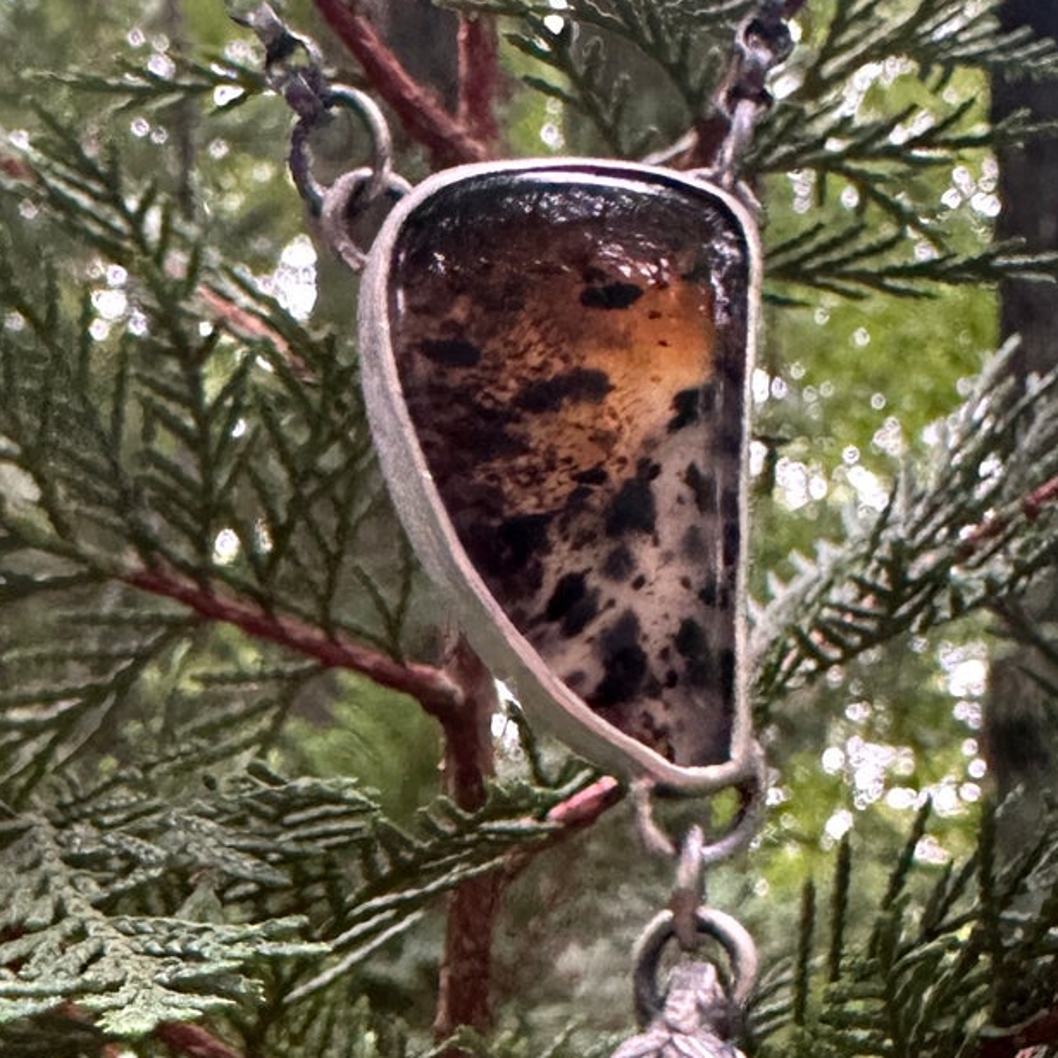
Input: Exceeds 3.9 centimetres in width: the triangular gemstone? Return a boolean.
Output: False
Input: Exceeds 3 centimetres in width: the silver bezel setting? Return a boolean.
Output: False
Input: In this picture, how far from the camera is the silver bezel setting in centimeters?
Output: About 14.1 centimetres
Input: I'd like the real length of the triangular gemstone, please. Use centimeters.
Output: About 2.9 centimetres
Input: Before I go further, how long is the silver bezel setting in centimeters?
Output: About 2.9 centimetres
